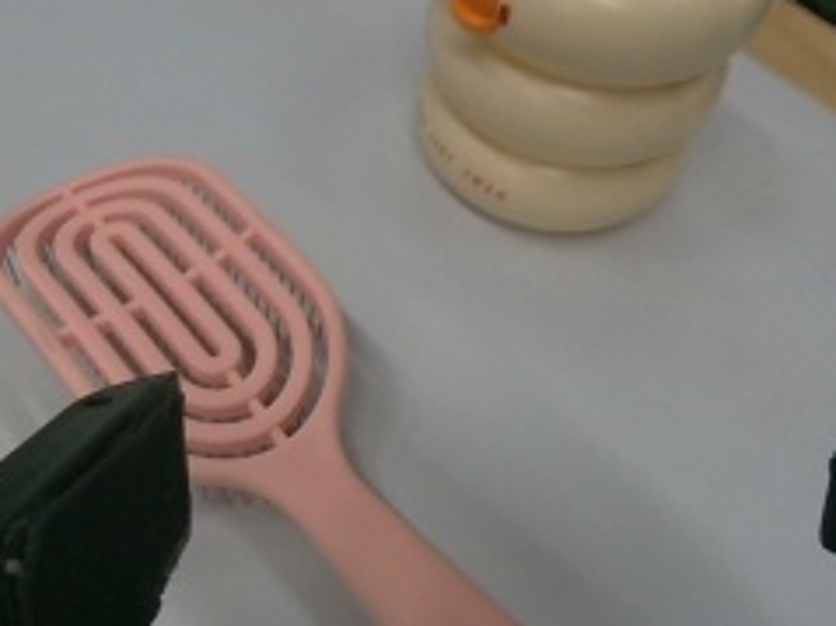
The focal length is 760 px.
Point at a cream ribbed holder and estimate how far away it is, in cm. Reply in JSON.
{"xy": [585, 43], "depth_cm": 20.8}
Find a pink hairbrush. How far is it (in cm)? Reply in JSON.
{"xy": [148, 281], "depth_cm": 21.7}
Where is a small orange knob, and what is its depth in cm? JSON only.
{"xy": [484, 8], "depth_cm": 21.0}
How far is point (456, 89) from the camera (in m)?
0.243
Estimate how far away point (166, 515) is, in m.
0.084
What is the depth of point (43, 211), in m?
0.222
